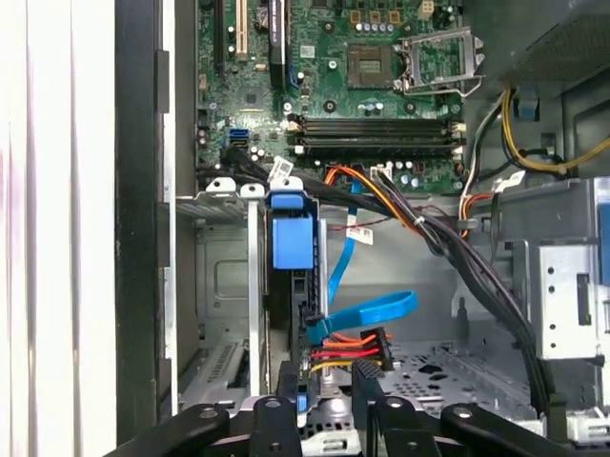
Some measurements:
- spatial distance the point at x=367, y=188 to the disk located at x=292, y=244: 12cm
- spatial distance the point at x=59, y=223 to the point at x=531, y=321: 40cm
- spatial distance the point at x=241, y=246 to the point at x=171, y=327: 17cm
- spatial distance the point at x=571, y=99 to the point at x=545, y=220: 19cm
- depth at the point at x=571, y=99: 36cm
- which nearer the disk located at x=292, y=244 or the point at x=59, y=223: the disk located at x=292, y=244
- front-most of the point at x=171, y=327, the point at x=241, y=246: the point at x=171, y=327
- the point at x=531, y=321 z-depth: 26cm
